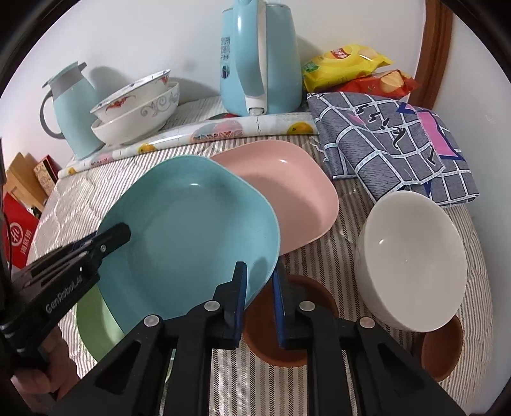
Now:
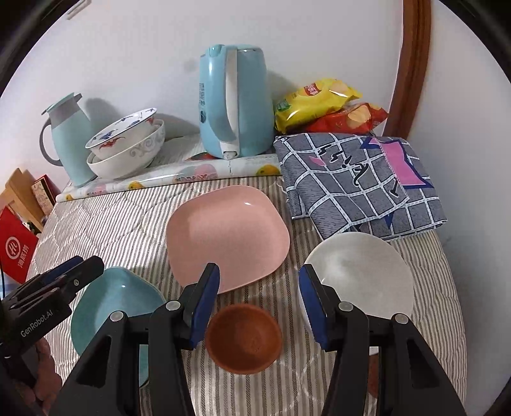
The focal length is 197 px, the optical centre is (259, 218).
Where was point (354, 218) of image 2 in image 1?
[404, 178]
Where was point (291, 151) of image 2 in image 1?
[329, 106]
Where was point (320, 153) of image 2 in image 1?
[358, 111]
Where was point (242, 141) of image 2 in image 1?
[270, 97]
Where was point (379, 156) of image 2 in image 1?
[415, 122]
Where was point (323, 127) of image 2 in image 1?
[354, 90]
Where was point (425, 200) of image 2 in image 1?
[459, 172]
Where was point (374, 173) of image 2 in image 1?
[411, 139]
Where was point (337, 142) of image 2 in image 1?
[374, 103]
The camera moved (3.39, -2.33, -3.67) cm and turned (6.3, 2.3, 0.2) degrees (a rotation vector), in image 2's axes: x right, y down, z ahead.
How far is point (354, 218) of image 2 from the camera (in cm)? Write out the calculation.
In image 1: (404, 178)
Lens distortion: too large to triangulate
Depth ≈ 20.3 cm
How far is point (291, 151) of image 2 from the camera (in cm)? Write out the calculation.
In image 1: (329, 106)
Lens distortion: too large to triangulate
Depth ≈ 26.0 cm
